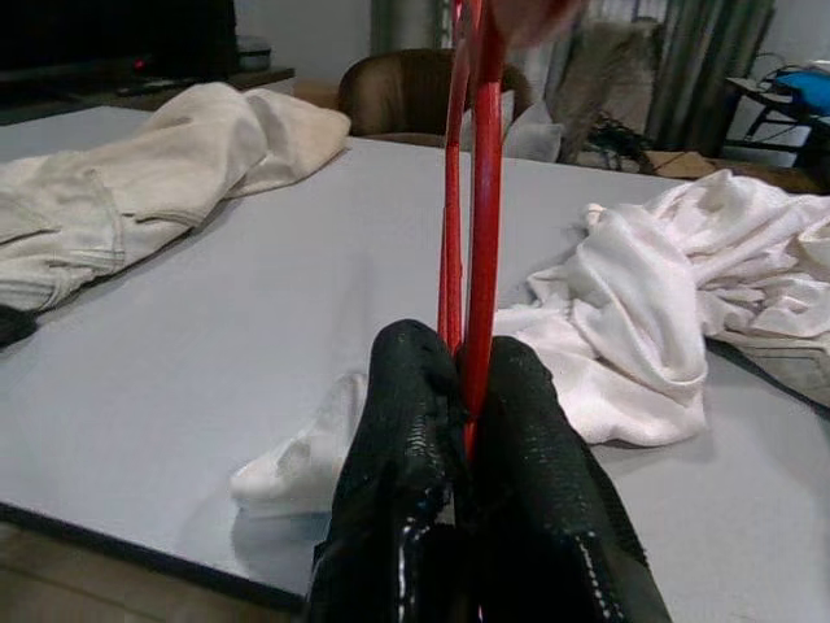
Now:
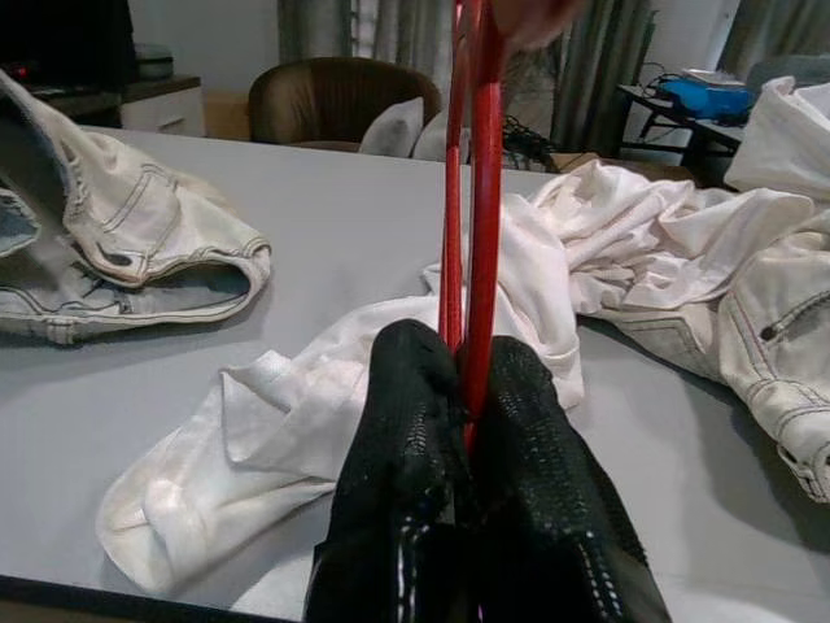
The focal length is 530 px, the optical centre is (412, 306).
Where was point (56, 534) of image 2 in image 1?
[194, 519]
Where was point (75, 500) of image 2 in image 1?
[209, 488]
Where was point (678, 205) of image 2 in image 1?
[823, 223]
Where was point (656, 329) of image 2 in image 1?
[788, 357]
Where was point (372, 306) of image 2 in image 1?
hidden
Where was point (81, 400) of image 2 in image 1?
[208, 389]
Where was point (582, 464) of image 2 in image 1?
on the gripper
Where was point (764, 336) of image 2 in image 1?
out of view
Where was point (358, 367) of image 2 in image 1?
hidden
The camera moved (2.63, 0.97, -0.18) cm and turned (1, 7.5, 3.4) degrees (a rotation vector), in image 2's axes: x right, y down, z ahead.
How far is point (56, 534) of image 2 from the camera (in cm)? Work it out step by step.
Same point in image 1: (194, 519)
Lens distortion: small
Corrected for the turn = (194, 519) rotated by (-1, -7.5, -3.4) degrees = (120, 560)
Parallax in x = 120 - 56 = 64 px
Pixels from centre = 120 - 412 = -292 px
Depth = (focal length * move right - pixels from centre * move ahead) / parallax = (530 * 2.63 - (-292) * (-0.18)) / 64 = (1393.9 - 52.56) / 64 = 1341.34 / 64 = 21.0 cm
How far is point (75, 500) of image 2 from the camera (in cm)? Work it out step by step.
Same point in image 1: (209, 488)
Lens distortion: small
Corrected for the turn = (209, 488) rotated by (-1, -7.5, -3.4) degrees = (136, 525)
Parallax in x = 136 - 75 = 61 px
Pixels from centre = 136 - 412 = -276 px
Depth = (focal length * move right - pixels from centre * move ahead) / parallax = (530 * 2.63 - (-276) * (-0.18)) / 61 = (1393.9 - 49.68) / 61 = 1344.22 / 61 = 22.0 cm
